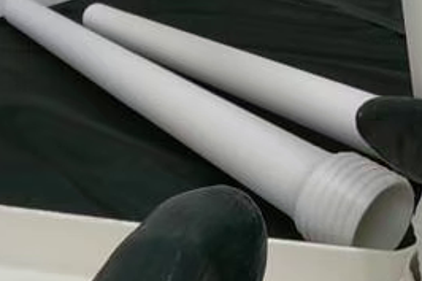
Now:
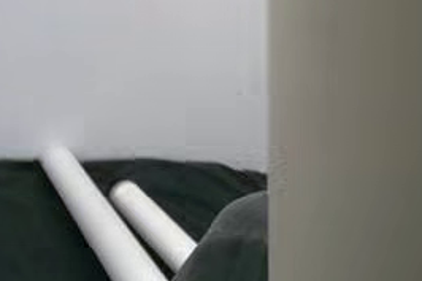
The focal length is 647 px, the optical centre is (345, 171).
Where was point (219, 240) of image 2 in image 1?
on the gripper
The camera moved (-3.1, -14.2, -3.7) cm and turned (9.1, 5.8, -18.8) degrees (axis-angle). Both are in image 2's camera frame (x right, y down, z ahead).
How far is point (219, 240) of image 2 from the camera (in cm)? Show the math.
Same point in image 1: it moves with the camera, so can't triangulate
Estimated depth ≈ 7.7 cm
